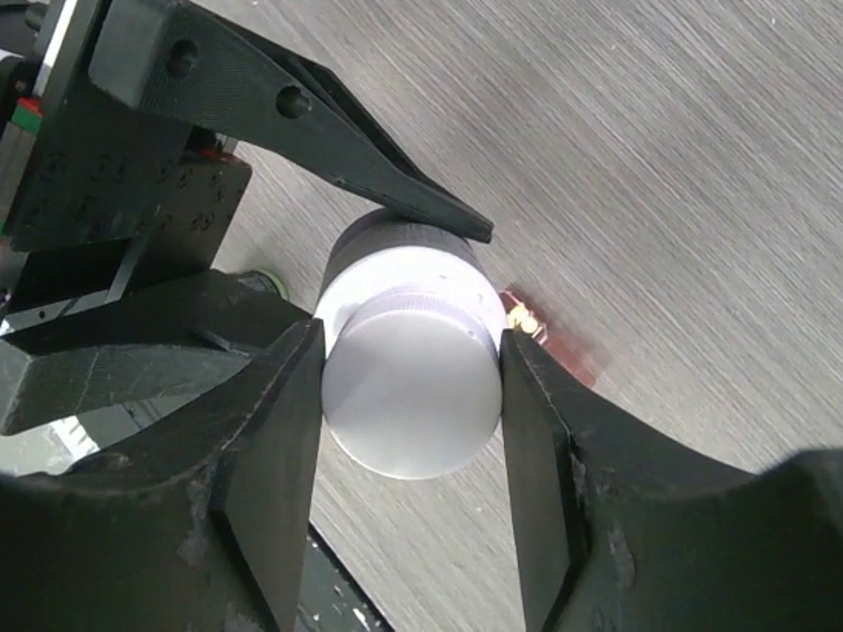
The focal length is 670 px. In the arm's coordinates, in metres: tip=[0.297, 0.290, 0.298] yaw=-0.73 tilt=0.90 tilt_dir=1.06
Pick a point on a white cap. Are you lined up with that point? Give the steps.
White cap: at (412, 373)
Where the gripper would land if it went straight down: (538, 286)
Offset right in the picture ≈ 0.003 m
Offset up in the picture ≈ -0.006 m
Picture right, in the arm's axes = (cos(yaw), sin(yaw)) = (cos(-0.73), sin(-0.73)) = (0.745, -0.667)
Picture up, in the arm's axes = (-sin(yaw), cos(yaw)) = (0.667, 0.745)
Move = offset right × picture right + offset up × picture up = 0.003 × (0.745, -0.667) + (-0.006) × (0.667, 0.745) = (-0.002, -0.006) m
New position = tip + move = (0.297, 0.290) + (-0.002, -0.006) = (0.295, 0.284) m
Length of the move = √((-0.002)² + (-0.006)²) = 0.006 m
Lined up (within 0.02 m)? 0.006 < 0.02, so yes
